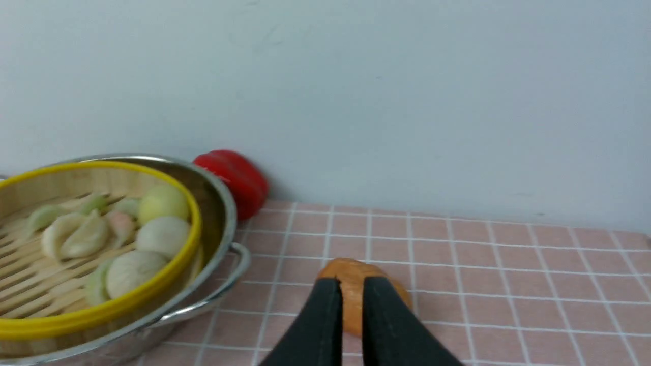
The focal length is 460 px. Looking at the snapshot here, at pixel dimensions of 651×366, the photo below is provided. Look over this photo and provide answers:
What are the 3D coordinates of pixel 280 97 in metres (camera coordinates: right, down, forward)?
(-0.056, -0.095, 0.470)

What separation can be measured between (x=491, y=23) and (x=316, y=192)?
257mm

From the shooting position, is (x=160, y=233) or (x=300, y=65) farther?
(x=300, y=65)

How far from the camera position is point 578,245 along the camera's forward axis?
0.491 meters

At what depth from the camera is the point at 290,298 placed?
0.420 metres

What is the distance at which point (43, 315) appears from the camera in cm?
34.9

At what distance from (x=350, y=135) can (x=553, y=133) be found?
203 millimetres

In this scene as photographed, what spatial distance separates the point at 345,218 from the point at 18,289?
0.307 meters

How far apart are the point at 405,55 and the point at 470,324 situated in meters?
0.250

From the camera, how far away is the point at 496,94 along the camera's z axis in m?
0.444

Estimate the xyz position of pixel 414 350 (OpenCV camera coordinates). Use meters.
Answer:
(0.014, 0.028, 0.080)

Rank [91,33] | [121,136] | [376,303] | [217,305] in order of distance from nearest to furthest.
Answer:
[376,303], [217,305], [91,33], [121,136]

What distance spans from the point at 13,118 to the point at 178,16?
0.817 ft

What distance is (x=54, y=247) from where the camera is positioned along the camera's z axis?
0.388 meters

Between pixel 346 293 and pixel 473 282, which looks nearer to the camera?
pixel 346 293

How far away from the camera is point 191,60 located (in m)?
0.455

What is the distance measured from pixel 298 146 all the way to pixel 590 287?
32.3 centimetres

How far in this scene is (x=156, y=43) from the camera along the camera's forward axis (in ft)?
1.469

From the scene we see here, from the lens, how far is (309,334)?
0.283ft

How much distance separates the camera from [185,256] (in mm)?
372

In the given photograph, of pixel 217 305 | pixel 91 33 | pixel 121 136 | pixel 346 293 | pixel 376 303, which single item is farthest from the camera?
pixel 121 136

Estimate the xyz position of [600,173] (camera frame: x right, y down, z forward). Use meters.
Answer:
(0.278, -0.019, 0.486)

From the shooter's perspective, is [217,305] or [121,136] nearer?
[217,305]
